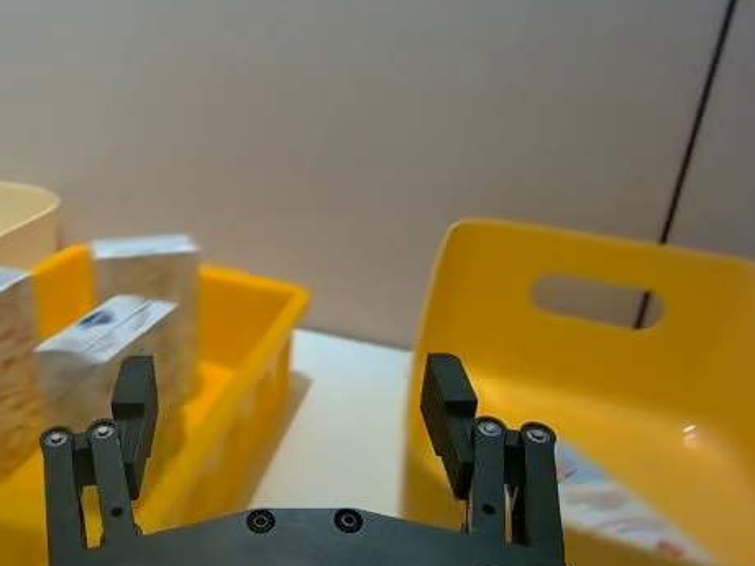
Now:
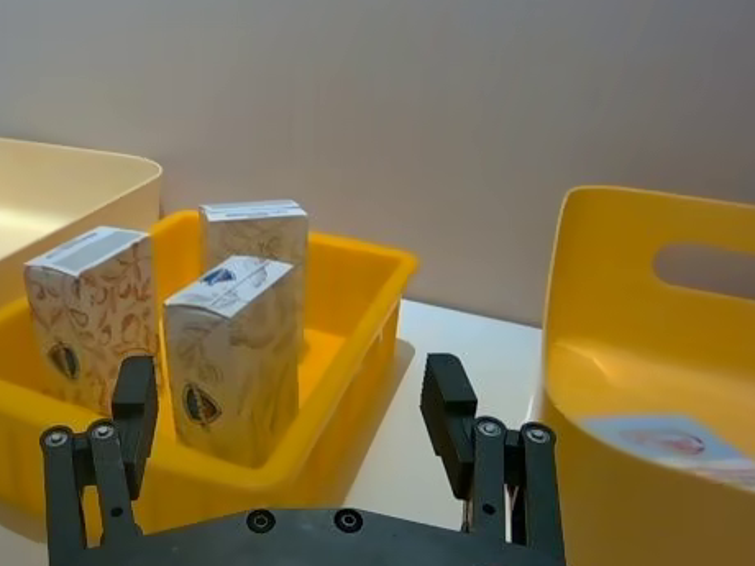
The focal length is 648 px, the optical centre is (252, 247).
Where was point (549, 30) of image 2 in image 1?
[430, 70]
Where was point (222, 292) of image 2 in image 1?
[98, 336]
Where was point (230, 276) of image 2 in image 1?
[109, 318]
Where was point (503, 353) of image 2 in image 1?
[395, 381]
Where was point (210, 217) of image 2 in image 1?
[99, 253]
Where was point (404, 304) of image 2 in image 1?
[296, 335]
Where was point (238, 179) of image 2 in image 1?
[137, 211]
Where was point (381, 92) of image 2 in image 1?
[276, 126]
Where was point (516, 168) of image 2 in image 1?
[405, 201]
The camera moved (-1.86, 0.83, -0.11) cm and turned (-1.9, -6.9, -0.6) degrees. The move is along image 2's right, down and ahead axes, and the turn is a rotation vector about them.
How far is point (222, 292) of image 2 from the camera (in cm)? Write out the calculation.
Same point in image 1: (98, 336)
Lens distortion: small
With the camera's turn undone = (98, 336) rotated by (1.9, 6.9, 0.6) degrees = (178, 311)
Disparity in x = 178 - 222 = -44 px
Pixels from centre = 178 - 252 = -74 px
Depth = (focal length * move right - pixels from centre * move ahead) / disparity = (648 * (-1.86) - (-74) * (-0.11)) / (-44) = (-1205.28 - 8.14) / (-44) = -1213.42 / (-44) = 27.6 cm
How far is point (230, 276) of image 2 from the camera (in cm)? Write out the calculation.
Same point in image 1: (109, 318)
Lens distortion: small
With the camera's turn undone = (109, 318) rotated by (1.9, 6.9, 0.6) degrees = (189, 294)
Disparity in x = 189 - 230 = -41 px
Pixels from centre = 189 - 252 = -63 px
Depth = (focal length * move right - pixels from centre * move ahead) / disparity = (648 * (-1.86) - (-63) * (-0.11)) / (-41) = (-1205.28 - 6.93) / (-41) = -1212.21 / (-41) = 29.6 cm
